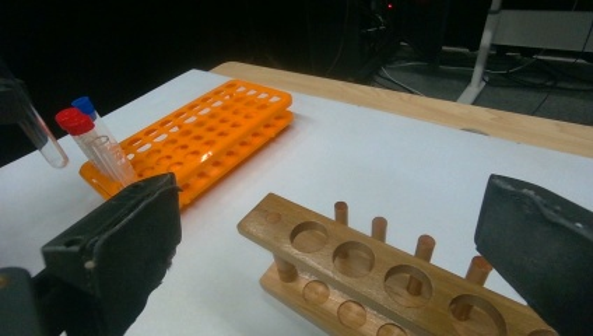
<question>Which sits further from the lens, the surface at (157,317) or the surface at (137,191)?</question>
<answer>the surface at (157,317)</answer>
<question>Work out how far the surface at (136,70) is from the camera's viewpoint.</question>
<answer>46.9 in</answer>
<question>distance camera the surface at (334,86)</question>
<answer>21.5 in</answer>
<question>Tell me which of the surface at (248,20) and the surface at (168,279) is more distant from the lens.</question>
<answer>the surface at (248,20)</answer>
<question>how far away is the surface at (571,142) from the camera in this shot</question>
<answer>14.0 in</answer>
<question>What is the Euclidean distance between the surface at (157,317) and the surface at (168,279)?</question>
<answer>1.3 in</answer>
